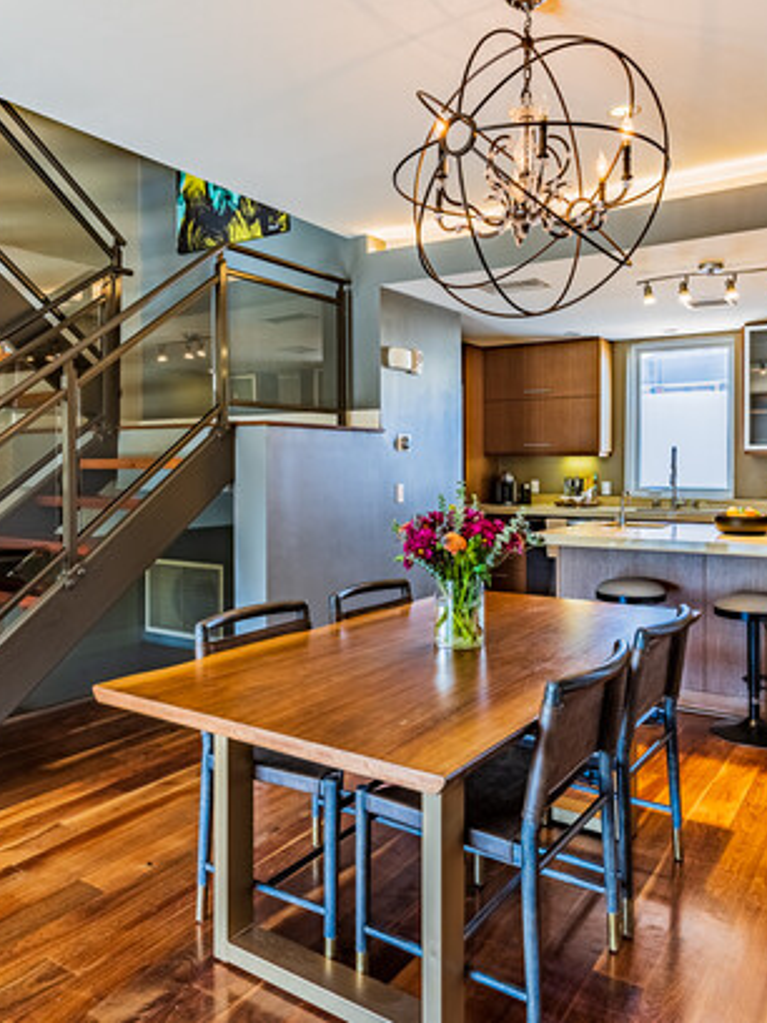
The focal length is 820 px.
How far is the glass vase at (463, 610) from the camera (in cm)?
250.4
